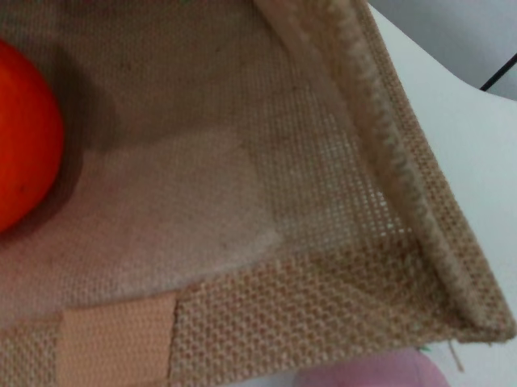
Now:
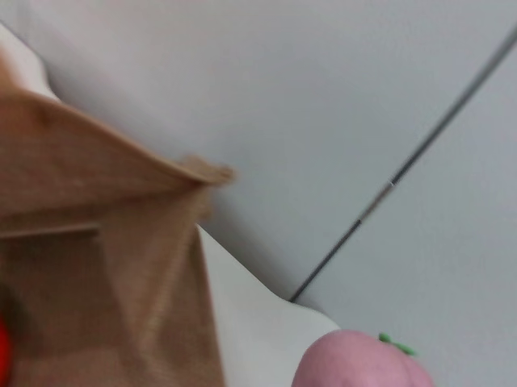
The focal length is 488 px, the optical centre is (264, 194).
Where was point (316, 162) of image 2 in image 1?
out of view
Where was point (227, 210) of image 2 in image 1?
out of view
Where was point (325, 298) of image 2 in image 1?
out of view
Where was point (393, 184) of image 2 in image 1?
out of view
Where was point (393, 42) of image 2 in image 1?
out of view
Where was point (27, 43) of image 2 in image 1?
out of view
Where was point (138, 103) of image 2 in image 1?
out of view
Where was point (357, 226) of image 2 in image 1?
out of view
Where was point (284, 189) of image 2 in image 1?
out of view
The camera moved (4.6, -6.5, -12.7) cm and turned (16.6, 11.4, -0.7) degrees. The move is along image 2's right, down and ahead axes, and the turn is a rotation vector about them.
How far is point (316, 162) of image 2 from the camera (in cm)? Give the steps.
Same point in image 1: out of view, so can't triangulate
Depth by eye ≈ 38.2 cm
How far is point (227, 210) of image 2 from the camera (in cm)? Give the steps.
Same point in image 1: out of view, so can't triangulate
Depth by eye ≈ 47.4 cm
